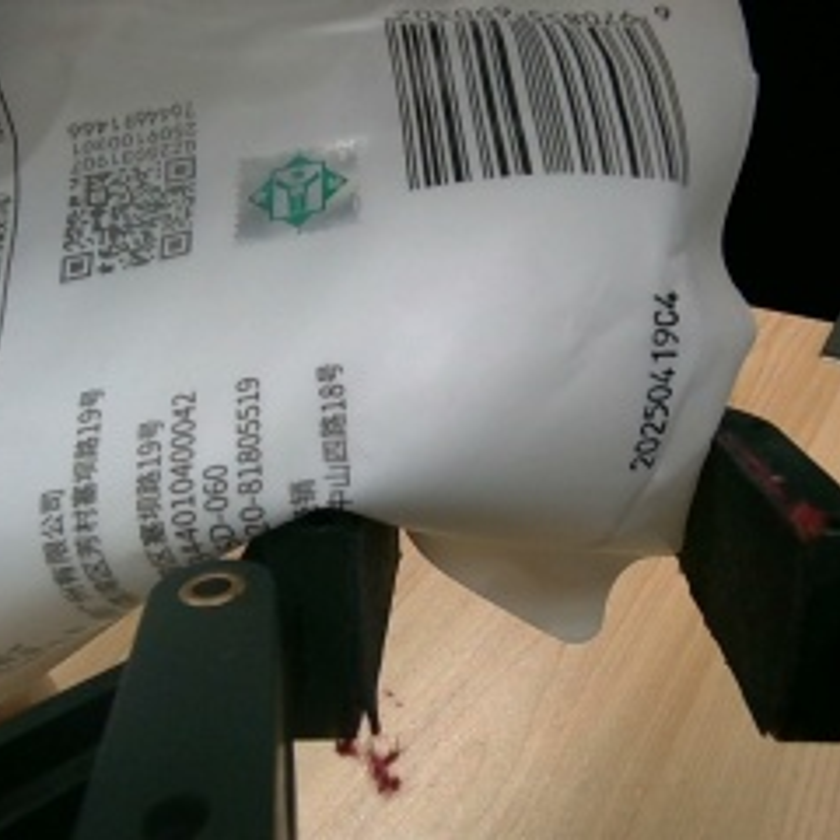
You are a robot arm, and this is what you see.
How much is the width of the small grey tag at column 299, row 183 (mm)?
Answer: 12mm
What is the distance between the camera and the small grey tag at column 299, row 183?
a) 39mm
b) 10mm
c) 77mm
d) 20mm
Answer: c
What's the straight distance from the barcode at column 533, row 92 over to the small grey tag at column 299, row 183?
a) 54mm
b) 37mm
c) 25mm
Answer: c
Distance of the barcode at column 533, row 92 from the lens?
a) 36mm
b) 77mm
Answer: b
